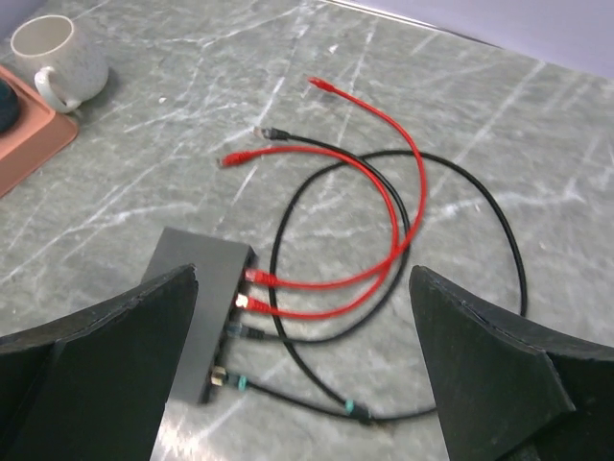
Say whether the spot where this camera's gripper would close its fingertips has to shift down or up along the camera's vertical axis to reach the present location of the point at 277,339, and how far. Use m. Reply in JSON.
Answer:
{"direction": "down", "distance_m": 0.090}

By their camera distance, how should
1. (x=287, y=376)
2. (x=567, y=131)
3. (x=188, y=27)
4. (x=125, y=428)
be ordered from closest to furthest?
(x=125, y=428), (x=287, y=376), (x=567, y=131), (x=188, y=27)

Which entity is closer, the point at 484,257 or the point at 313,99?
the point at 484,257

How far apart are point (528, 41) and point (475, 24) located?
0.074 m

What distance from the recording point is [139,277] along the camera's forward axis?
1.359 feet

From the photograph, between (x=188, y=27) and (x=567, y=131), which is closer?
(x=567, y=131)

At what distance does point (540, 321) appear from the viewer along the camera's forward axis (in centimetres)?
36.7

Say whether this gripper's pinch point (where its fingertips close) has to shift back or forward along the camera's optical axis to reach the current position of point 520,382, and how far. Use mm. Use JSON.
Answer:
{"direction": "back", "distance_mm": 79}

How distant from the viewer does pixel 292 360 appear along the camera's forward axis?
0.367 m

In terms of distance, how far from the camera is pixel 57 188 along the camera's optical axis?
1.547 ft

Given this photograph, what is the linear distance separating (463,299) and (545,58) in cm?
54.3

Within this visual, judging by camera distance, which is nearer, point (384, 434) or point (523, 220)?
point (384, 434)

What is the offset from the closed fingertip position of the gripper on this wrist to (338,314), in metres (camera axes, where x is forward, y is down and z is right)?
(0.232, 0.068, 0.029)

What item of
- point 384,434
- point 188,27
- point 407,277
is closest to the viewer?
point 384,434

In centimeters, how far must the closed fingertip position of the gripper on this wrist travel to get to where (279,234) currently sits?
27.4

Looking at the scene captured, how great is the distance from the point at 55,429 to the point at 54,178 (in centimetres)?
50.5

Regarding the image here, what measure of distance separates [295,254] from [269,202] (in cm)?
7.4

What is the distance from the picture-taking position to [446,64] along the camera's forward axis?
51.5 cm

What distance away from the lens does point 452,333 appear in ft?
0.347

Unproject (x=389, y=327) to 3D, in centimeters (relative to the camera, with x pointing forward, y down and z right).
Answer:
(37.4, 9.9, 7.4)

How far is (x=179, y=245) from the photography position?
399 mm

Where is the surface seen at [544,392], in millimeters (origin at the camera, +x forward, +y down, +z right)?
(63, 28, 39)

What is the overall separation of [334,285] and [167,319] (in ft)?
0.909

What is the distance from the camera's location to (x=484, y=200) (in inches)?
16.73

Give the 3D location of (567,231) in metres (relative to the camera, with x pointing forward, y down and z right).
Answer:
(0.403, 0.004, 0.273)

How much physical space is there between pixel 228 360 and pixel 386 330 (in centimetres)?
15.8

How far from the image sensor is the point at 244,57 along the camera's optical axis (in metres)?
0.547
